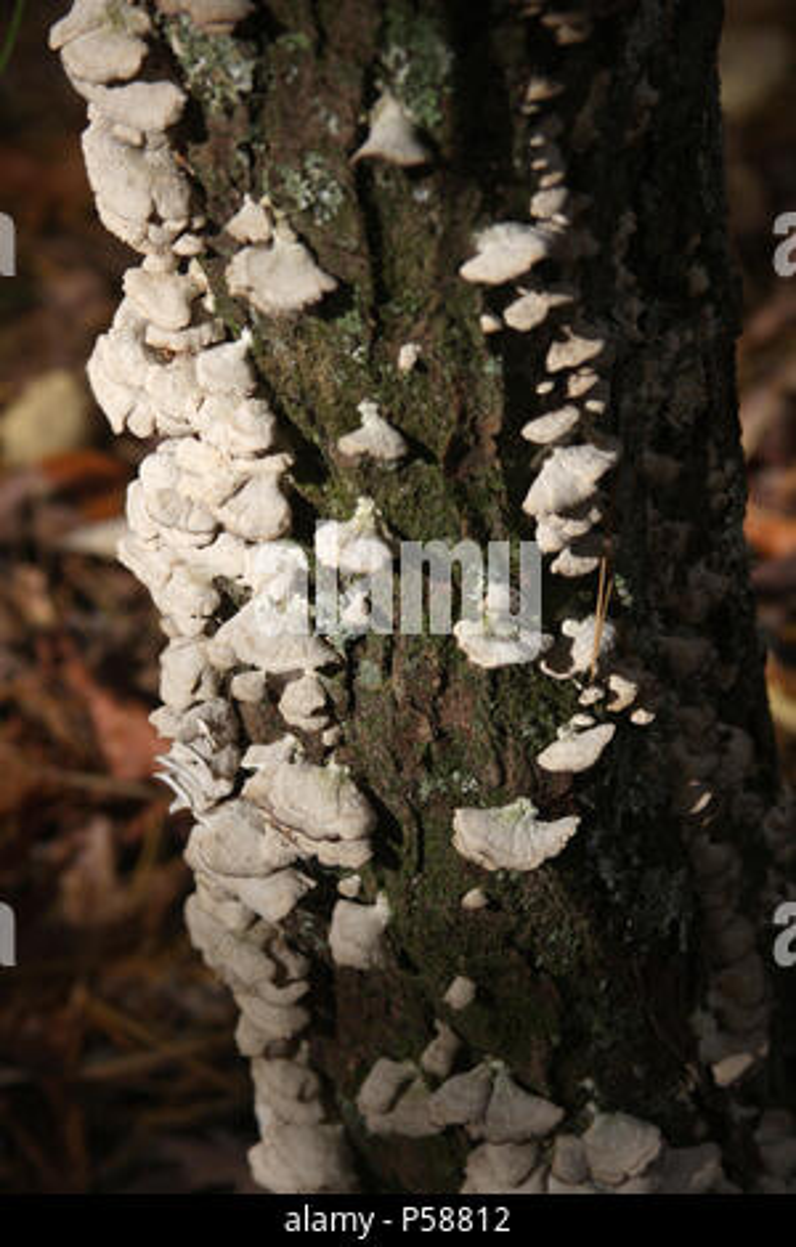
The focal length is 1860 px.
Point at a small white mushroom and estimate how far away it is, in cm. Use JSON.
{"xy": [306, 794], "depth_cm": 51.7}
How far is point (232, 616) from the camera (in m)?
0.517
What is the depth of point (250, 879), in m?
0.542
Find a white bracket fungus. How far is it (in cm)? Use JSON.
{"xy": [510, 837], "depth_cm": 51.1}
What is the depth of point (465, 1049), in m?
0.562
